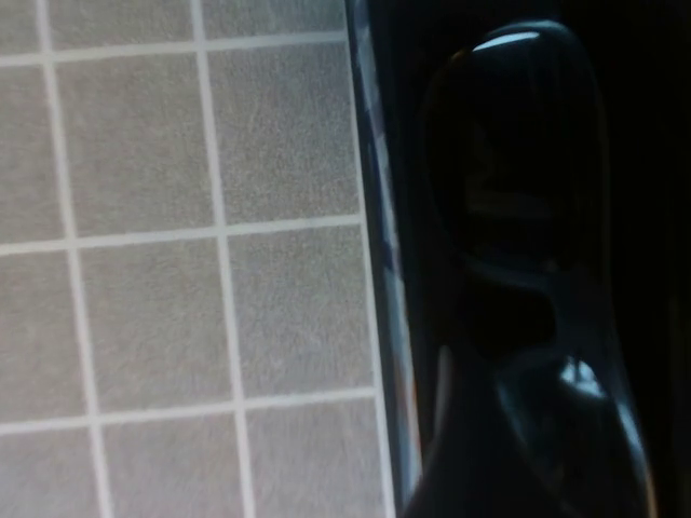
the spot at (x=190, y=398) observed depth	180 mm
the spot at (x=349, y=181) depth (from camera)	177 mm
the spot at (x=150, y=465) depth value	181 mm
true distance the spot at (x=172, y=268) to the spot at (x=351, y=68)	72 mm
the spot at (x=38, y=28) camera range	168 mm
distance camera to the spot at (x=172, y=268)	176 mm
